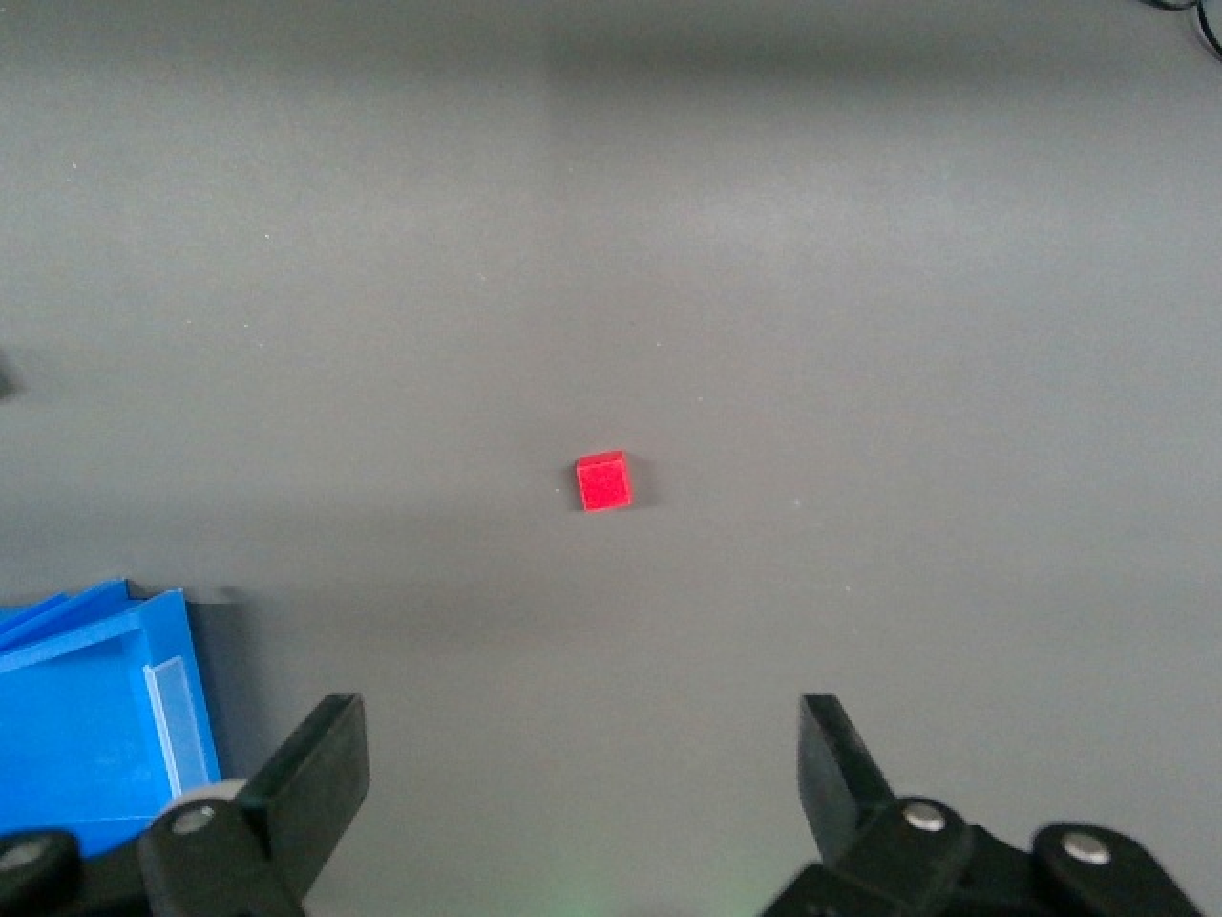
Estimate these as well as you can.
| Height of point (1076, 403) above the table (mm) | 0 |
